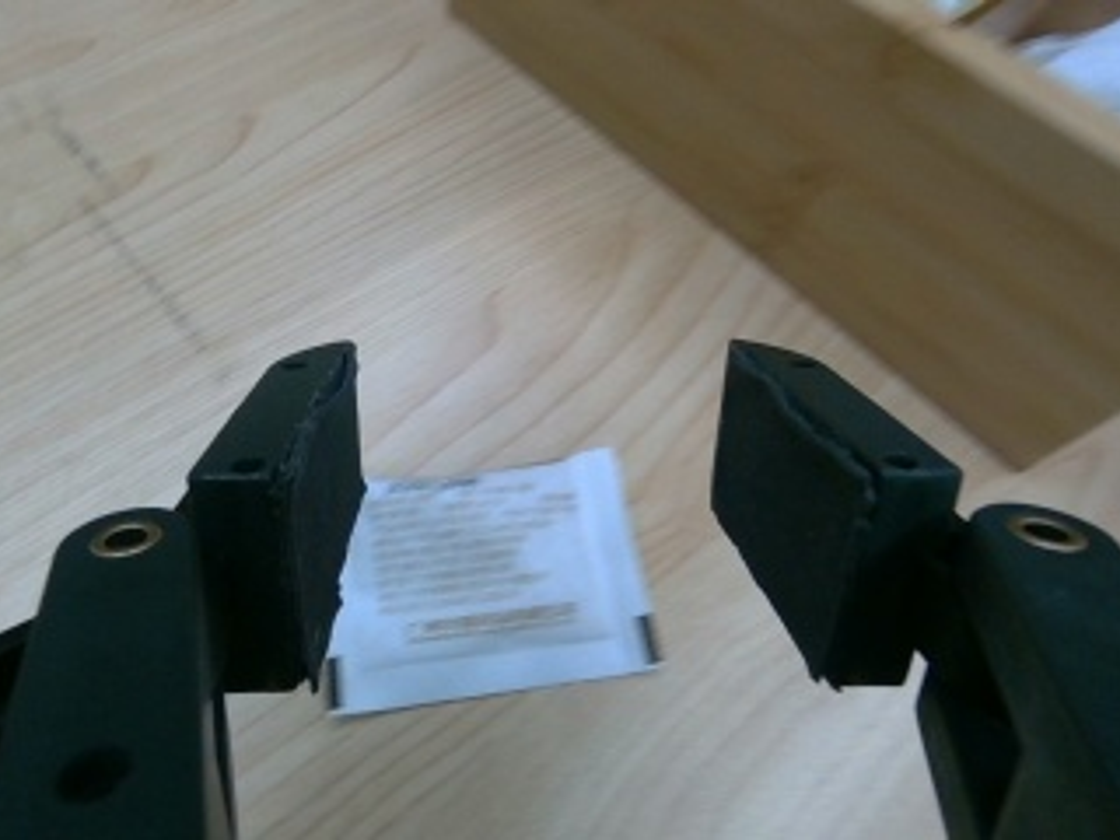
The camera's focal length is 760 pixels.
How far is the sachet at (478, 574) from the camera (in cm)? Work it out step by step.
Real size ≈ 4.5 cm
Edges: (465, 478), (495, 692)
Apparent size = √((495 - 465)² + (692 - 478)²) = 216 px
Depth = focal length · real size / apparent size = 760 · 4.5 / 216 = 15.8 cm
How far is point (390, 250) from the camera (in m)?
0.208
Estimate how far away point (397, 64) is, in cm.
24.7
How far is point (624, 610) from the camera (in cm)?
16.5
